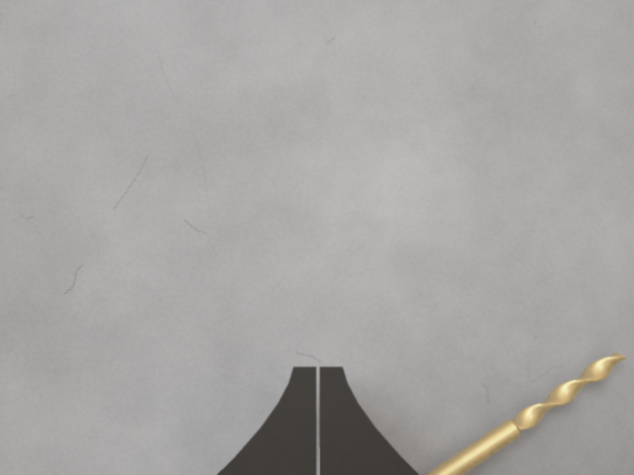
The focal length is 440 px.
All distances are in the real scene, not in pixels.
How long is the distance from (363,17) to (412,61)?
21 mm

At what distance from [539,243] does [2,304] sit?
158 millimetres

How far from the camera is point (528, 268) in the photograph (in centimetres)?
13.5

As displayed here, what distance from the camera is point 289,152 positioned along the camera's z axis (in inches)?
5.22

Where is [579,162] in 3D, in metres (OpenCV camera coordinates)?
(0.084, -0.024, 0.140)

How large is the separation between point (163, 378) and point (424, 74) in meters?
0.120

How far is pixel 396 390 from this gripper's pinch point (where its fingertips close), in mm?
29

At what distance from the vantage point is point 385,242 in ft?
0.434

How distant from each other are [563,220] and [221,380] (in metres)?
0.115

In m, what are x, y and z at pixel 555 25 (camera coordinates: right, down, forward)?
(0.078, -0.070, 0.144)

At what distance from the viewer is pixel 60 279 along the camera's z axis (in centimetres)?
12.3

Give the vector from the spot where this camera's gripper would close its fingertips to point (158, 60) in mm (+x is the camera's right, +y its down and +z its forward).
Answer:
(-48, -91, 20)

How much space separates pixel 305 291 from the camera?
129 mm

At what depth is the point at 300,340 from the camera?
0.418ft

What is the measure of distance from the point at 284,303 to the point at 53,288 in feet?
0.213

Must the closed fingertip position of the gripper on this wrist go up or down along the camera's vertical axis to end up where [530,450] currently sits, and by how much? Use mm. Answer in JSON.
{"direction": "down", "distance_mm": 26}

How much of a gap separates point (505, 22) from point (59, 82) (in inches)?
5.50

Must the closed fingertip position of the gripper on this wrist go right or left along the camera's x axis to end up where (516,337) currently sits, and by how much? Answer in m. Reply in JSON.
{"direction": "right", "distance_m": 0.060}

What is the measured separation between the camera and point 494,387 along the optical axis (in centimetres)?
13.1

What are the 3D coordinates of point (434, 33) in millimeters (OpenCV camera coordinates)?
(38, -65, 140)

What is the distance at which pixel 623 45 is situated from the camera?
14.6 cm

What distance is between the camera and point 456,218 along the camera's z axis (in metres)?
0.135
